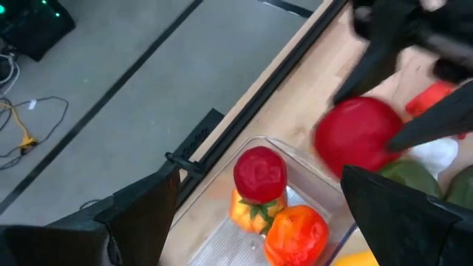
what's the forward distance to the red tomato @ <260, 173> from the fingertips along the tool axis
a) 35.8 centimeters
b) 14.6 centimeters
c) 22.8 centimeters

b)

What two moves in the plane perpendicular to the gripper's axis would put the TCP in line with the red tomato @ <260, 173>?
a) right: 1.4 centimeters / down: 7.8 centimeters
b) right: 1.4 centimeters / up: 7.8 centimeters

a)

